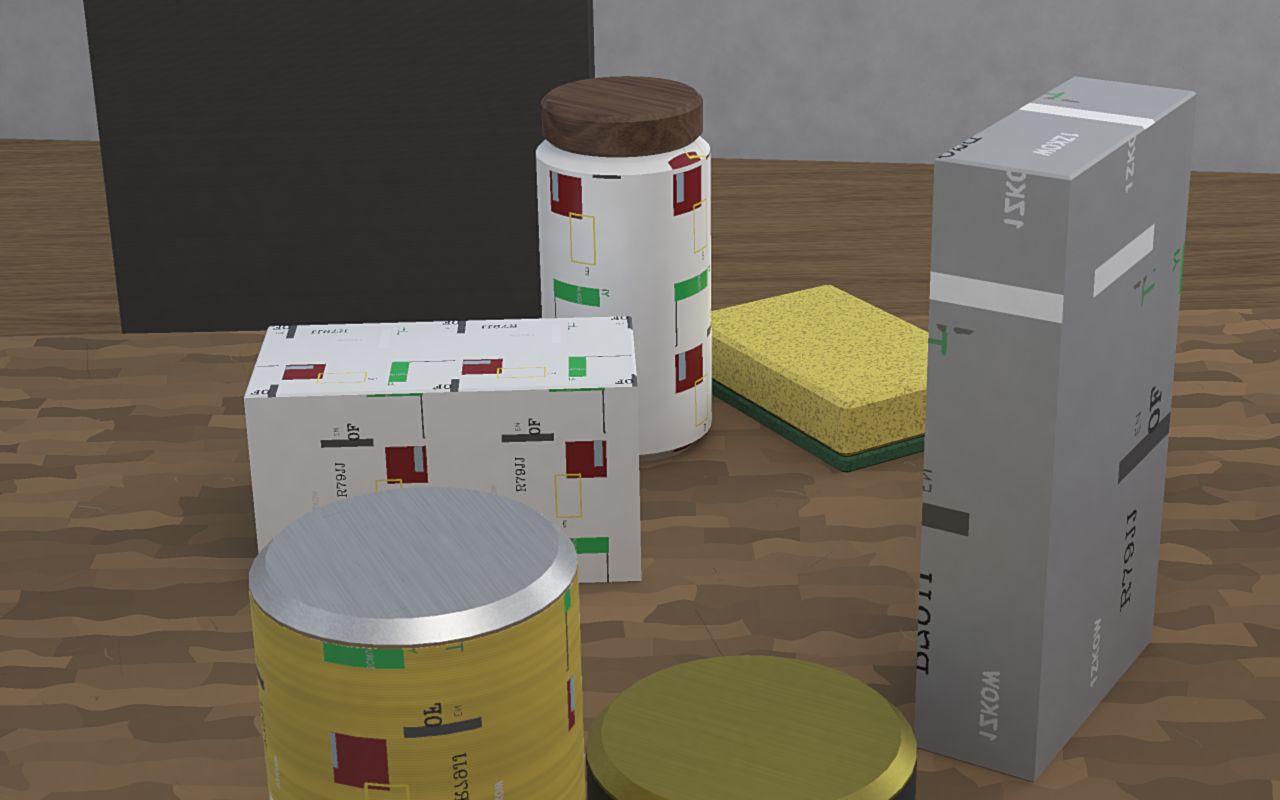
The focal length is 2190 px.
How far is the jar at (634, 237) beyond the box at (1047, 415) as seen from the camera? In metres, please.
Close to 0.202 m.
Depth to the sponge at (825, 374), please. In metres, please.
Close to 0.804 m.
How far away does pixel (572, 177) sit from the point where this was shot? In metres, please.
Roughly 0.758 m from the viewpoint.
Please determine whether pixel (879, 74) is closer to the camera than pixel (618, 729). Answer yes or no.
No.
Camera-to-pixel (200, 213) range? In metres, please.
2.082 m, roughly.
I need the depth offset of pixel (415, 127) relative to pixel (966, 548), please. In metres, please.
Roughly 1.468 m.
